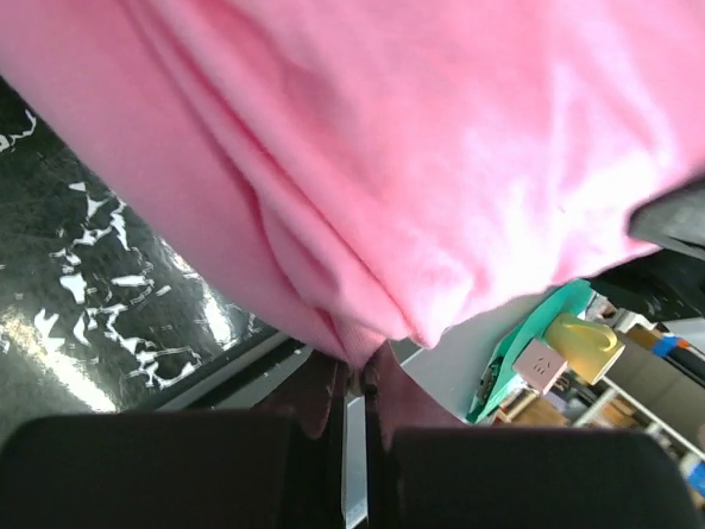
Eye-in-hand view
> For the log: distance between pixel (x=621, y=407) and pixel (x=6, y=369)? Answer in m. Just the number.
4.603
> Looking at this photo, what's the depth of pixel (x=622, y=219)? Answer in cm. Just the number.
15.5
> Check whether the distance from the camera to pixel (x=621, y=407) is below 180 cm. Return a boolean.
False
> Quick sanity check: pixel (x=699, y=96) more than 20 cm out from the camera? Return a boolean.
False
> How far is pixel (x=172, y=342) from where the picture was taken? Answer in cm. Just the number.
22.9
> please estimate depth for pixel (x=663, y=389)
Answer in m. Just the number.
3.982
